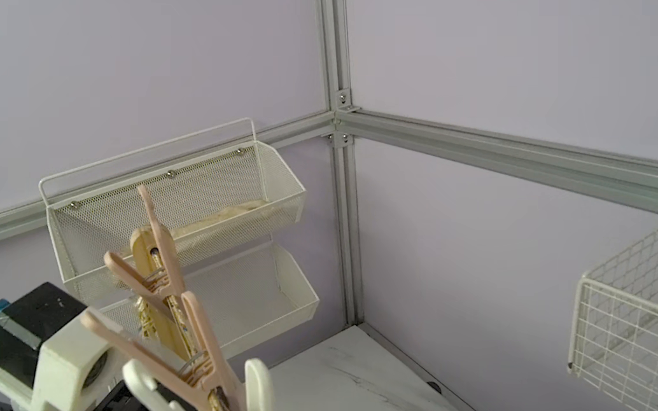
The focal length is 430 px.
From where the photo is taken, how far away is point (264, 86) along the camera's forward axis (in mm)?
687

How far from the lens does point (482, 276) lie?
0.623 m

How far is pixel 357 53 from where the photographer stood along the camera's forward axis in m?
0.716

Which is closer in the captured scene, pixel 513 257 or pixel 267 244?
pixel 513 257

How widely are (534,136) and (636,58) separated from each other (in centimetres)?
10.7

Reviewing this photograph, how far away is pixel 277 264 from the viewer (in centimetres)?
74.2

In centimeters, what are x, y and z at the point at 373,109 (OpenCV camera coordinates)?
(6.2, -13.9, 72.1)

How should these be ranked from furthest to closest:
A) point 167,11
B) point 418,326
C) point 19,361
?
point 418,326 → point 167,11 → point 19,361

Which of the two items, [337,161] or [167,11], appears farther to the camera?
[337,161]

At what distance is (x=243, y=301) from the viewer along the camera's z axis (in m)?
0.705

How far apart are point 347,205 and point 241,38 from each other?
0.336 metres

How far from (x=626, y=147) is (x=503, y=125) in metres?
0.122

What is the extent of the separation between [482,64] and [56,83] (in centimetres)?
52.0

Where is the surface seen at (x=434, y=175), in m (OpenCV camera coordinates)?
(0.138, -0.036, 0.642)

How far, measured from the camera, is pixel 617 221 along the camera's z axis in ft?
1.531

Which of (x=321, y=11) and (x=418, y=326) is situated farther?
(x=418, y=326)

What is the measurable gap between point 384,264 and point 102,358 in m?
0.684

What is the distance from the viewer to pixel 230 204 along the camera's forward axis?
0.667 meters

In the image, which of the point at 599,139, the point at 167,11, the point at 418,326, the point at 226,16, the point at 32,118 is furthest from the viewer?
the point at 418,326

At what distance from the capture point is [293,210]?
23.44 inches

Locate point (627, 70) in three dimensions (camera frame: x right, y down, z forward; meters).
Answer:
(0.242, -0.103, 0.429)

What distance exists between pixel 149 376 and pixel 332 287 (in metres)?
0.759

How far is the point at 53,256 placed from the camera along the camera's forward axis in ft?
1.814
